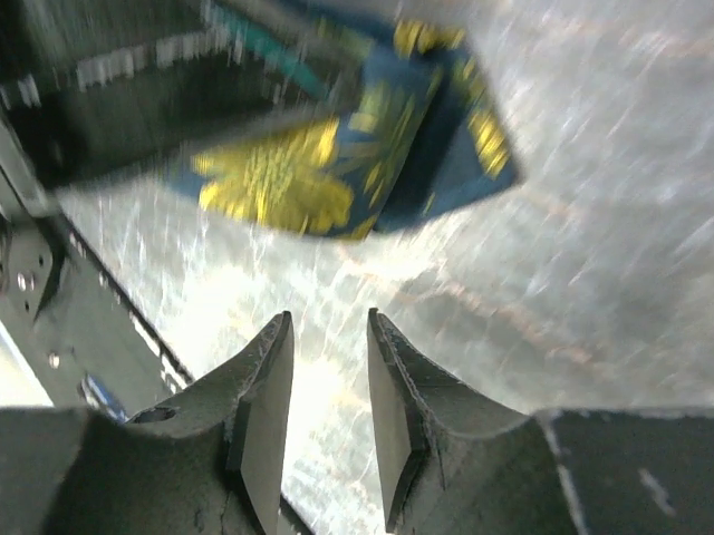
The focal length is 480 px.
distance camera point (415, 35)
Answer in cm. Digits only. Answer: 15.9
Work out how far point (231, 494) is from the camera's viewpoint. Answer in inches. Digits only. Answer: 2.4
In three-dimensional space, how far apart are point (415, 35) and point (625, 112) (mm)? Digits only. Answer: 68
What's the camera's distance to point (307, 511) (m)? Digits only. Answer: 0.215
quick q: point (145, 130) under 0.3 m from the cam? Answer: Yes
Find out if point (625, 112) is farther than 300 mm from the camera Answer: No
